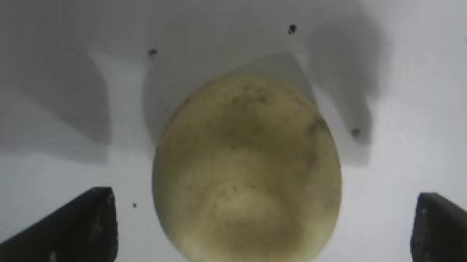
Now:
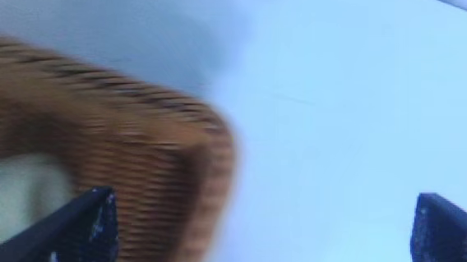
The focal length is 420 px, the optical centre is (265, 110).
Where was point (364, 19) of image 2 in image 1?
out of view
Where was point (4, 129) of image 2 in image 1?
out of view
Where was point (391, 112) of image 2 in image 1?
out of view
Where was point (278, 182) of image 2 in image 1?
out of view
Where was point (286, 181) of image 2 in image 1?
out of view
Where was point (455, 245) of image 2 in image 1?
on the gripper
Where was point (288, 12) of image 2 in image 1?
out of view
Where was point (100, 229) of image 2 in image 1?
on the gripper
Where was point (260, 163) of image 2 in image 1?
out of view
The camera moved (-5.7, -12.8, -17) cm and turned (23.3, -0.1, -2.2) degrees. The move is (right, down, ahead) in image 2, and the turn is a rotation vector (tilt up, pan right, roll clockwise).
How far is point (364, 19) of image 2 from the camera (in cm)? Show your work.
Same point in image 1: out of view, so can't triangulate
Depth by eye ≈ 33.6 cm
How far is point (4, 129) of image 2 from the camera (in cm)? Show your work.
Same point in image 1: out of view, so can't triangulate
Depth by eye ≈ 29.4 cm
